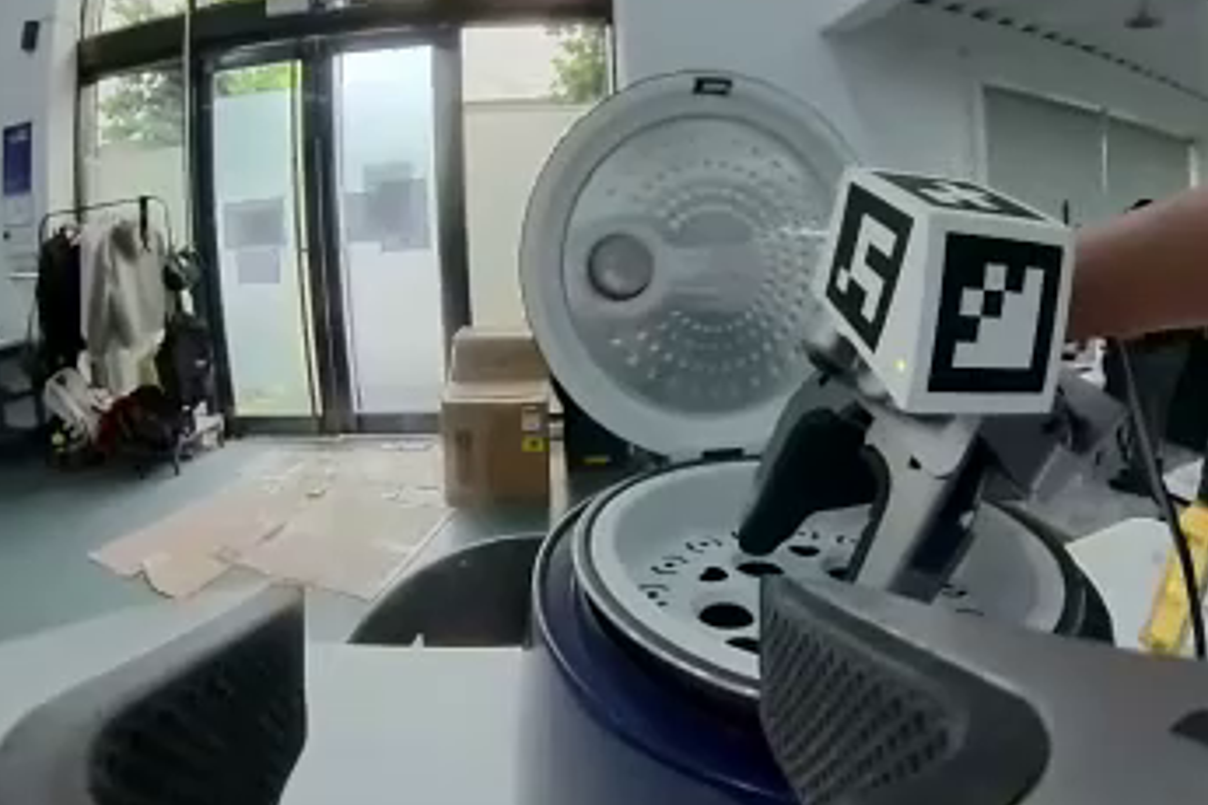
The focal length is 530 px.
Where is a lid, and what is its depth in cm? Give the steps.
Position in the image: (677, 211)
Edge pixels: (632, 442), (712, 73)
Size in pixels = sqrt((712 - 632)^2 + (442 - 73)^2) = 378 px
Real size ≈ 27.4 cm
Depth = focal length * real size / size in pixels = 530 * 27.4 / 378 = 38.4 cm
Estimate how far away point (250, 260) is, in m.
3.56
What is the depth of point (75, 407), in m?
2.96
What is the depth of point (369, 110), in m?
3.47
